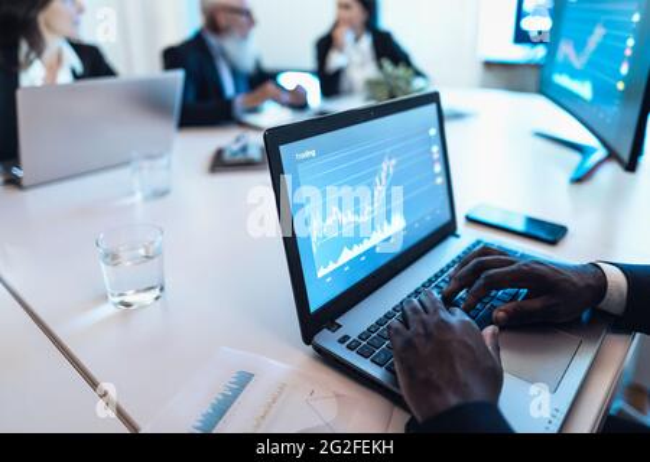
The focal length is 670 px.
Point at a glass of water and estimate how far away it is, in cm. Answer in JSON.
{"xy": [133, 264], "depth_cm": 82.4}
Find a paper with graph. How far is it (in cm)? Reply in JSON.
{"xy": [270, 402], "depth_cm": 65.2}
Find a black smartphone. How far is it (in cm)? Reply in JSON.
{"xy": [519, 224], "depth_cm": 103.3}
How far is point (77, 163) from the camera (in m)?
1.269
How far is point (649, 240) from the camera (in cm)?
98.8
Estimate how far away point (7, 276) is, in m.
0.891
